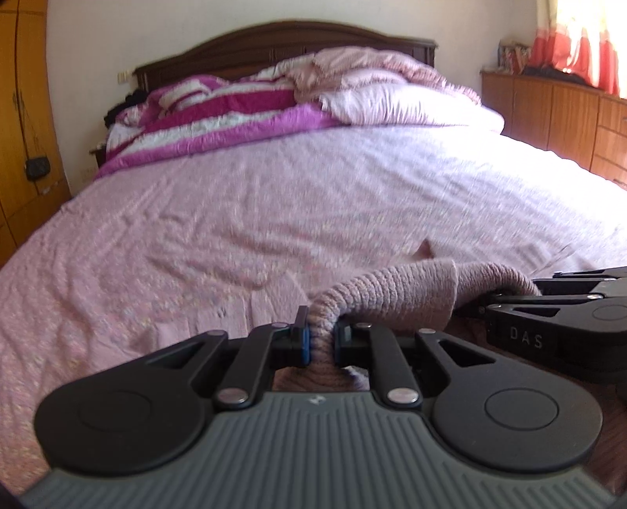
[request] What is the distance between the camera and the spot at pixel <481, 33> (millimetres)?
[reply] 1689
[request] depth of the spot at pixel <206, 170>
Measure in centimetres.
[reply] 75.0
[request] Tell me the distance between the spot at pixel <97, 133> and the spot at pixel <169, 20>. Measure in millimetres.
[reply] 1043
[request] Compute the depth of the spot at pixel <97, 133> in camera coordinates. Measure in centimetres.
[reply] 173.1
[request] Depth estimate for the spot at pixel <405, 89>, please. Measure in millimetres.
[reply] 1084
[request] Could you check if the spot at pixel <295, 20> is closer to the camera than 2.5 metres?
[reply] Yes
